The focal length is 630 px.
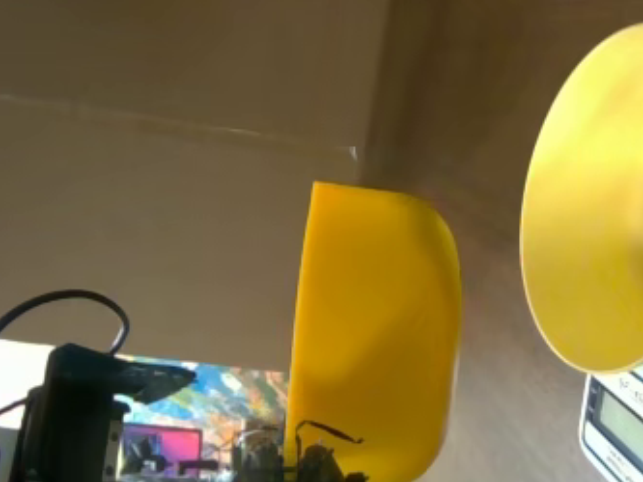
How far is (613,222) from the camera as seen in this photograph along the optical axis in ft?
0.89

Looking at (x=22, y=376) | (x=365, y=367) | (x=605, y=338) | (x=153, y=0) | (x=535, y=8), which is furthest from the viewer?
(x=22, y=376)

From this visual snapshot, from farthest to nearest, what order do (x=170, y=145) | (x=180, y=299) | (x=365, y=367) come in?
(x=180, y=299) → (x=170, y=145) → (x=365, y=367)

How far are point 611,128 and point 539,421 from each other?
0.712 feet

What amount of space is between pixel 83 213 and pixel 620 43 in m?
0.91

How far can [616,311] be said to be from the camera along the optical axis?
0.25 metres

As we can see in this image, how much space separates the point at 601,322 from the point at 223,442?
9.258 ft

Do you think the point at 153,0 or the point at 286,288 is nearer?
the point at 153,0

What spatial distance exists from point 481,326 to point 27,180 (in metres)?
0.76

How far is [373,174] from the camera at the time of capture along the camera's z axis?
3.056ft

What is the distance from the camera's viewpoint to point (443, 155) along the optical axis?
644mm

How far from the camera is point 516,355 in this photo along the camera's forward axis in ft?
1.46

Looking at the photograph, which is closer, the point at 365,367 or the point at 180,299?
the point at 365,367

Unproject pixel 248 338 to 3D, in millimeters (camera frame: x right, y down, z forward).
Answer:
(-127, 168, 1079)

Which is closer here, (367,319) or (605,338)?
(367,319)

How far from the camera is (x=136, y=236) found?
1.01 m

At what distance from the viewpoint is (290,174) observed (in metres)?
1.02

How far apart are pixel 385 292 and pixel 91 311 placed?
3.314 feet

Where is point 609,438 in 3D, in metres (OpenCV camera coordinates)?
(0.140, 0.096, 0.308)

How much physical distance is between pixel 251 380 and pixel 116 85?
206.7 cm

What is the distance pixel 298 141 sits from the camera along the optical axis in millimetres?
1004

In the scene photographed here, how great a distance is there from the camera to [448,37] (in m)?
0.67

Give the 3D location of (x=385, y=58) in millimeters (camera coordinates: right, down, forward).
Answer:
(95, -274, 947)
